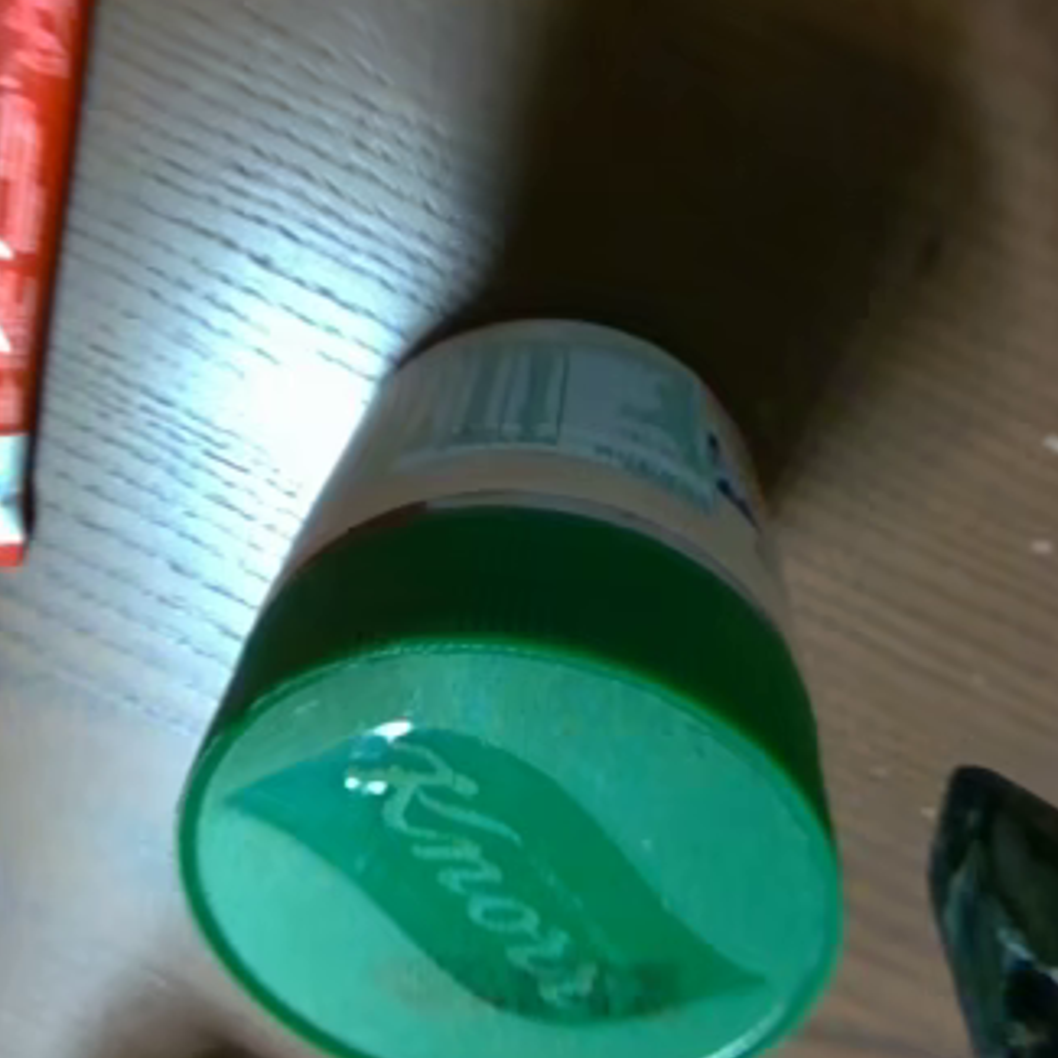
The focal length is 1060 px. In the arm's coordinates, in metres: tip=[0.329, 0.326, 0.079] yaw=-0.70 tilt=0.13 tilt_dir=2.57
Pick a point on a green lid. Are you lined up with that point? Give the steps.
Green lid: at (506, 848)
Spot straight below the gripper: (447, 830)
Error right in the picture ≈ 0.006 m
Error up in the picture ≈ -0.001 m
Picture right, in the arm's axes = (cos(yaw), sin(yaw)) = (cos(-0.70), sin(-0.70)) = (0.765, -0.644)
Picture up, in the arm's axes = (-sin(yaw), cos(yaw)) = (0.644, 0.765)
Move = error right × picture right + error up × picture up = 0.006 × (0.765, -0.644) + (-0.001) × (0.644, 0.765) = (0.004, -0.005) m
New position = tip + move = (0.329, 0.326) + (0.004, -0.005) = (0.333, 0.321) m
Length of the move = √(0.004² + (-0.005)²) = 0.006 m
Lined up (within 0.02 m)? 0.006 < 0.02, so yes
